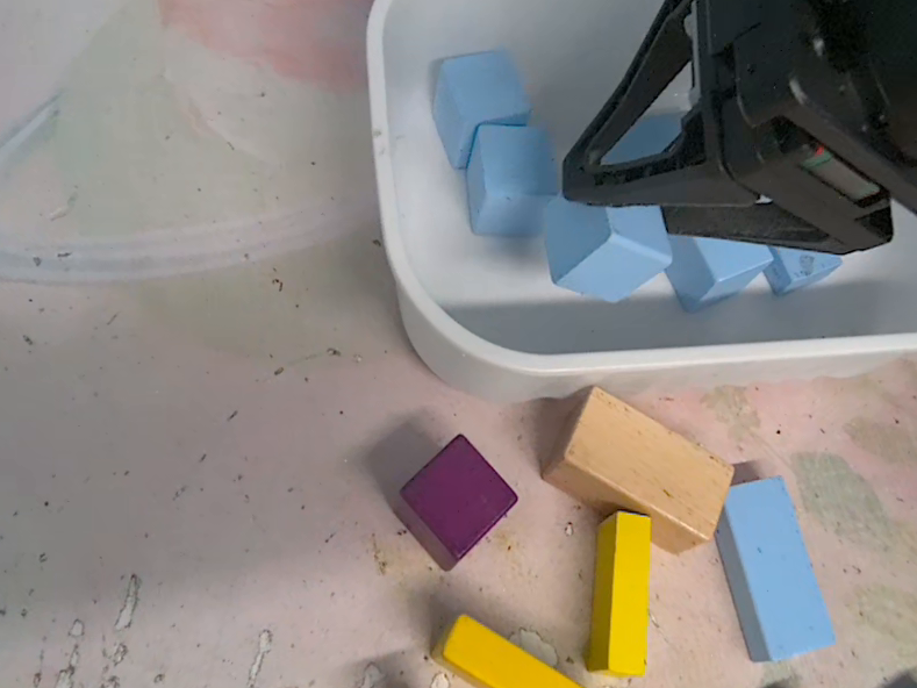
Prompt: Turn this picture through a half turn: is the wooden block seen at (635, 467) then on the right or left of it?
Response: left

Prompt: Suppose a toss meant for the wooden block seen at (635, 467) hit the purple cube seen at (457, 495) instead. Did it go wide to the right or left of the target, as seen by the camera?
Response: left

